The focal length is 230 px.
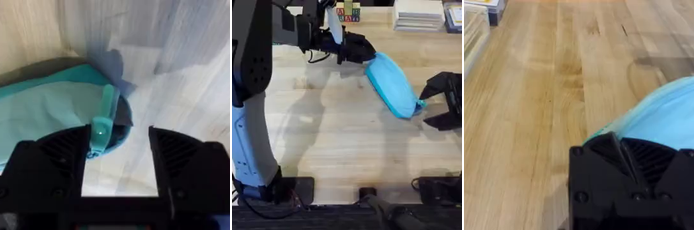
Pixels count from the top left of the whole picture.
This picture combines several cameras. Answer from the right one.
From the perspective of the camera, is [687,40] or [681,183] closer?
[681,183]

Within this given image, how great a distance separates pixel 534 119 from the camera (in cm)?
30.3

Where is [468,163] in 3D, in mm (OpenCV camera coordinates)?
(-120, 52, 245)

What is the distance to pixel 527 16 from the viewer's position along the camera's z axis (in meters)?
0.492

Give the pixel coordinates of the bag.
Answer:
(688,115)

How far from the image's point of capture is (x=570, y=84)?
364mm

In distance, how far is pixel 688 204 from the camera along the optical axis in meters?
0.093

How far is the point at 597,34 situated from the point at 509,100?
26.1 centimetres

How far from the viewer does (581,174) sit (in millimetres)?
121

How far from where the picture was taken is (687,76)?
1.434ft

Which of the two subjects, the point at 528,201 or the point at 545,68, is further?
the point at 545,68

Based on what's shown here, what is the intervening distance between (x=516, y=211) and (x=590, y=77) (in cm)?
23.9

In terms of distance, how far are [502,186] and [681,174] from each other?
180 mm

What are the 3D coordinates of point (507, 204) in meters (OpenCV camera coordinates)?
(-0.070, 0.088, 0.224)

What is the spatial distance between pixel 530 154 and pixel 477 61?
196 mm

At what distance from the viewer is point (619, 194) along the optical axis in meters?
0.107

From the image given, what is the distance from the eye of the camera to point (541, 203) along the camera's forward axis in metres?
0.231

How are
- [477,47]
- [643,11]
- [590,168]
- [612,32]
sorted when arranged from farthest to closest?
[643,11], [612,32], [477,47], [590,168]
